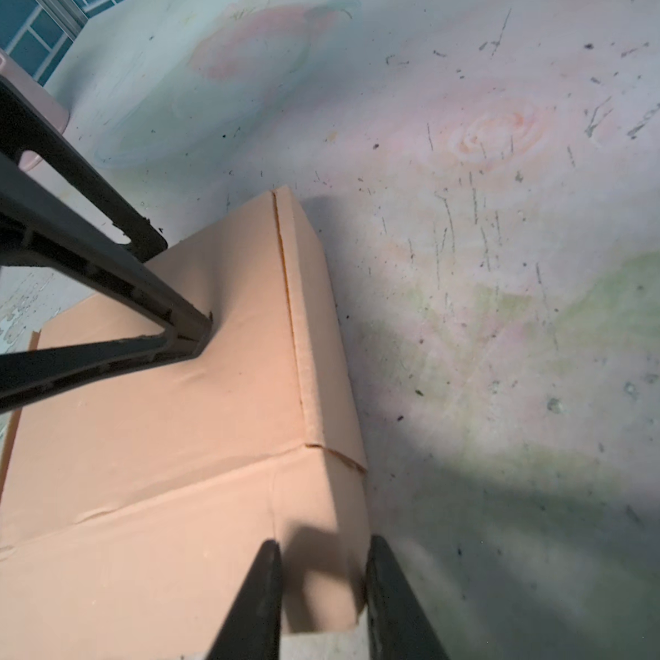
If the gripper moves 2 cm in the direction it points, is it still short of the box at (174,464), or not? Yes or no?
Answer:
yes
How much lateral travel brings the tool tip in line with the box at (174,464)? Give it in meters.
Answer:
0.05 m left
